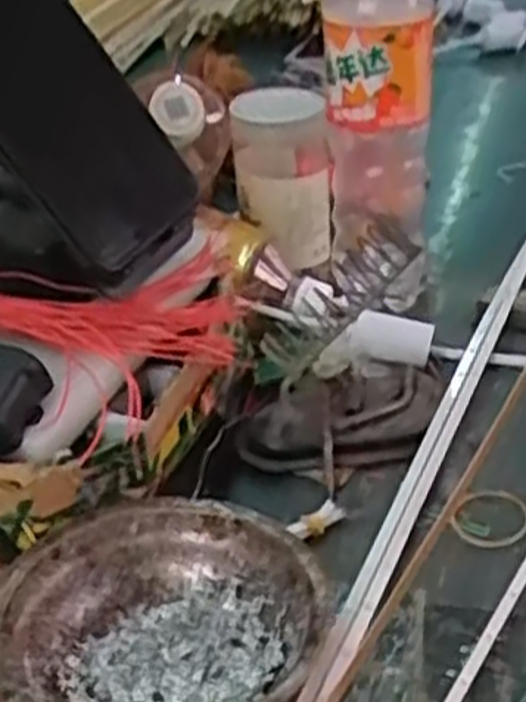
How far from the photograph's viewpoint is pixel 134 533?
0.429 m

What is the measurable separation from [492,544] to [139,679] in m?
0.170

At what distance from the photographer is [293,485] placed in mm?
494

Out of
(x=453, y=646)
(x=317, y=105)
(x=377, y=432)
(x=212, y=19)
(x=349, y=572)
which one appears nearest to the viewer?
(x=453, y=646)

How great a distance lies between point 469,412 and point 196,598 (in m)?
0.199

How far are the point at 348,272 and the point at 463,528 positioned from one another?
230mm

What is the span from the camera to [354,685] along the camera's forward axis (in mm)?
383

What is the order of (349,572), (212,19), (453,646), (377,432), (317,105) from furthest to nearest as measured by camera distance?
(212,19)
(317,105)
(377,432)
(349,572)
(453,646)

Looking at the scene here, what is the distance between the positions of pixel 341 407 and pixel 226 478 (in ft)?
0.240

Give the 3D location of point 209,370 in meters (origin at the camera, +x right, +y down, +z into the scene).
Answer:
(-0.026, 0.010, 0.490)

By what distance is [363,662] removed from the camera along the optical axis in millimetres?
391

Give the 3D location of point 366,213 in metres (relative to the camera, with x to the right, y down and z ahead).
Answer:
(0.067, -0.089, 0.654)

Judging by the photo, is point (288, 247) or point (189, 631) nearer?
point (189, 631)

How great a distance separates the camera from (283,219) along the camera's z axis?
0.609 m

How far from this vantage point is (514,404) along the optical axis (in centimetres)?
53.3

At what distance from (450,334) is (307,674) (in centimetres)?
34.5

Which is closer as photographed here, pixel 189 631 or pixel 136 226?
pixel 189 631

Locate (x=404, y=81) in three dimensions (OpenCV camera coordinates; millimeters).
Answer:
(77, -146, 552)

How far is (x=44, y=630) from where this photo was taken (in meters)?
0.400

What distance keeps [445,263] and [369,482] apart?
25.0 cm

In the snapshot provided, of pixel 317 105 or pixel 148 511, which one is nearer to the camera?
pixel 148 511

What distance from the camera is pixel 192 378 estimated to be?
47.6cm

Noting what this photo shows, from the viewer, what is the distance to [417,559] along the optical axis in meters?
0.441
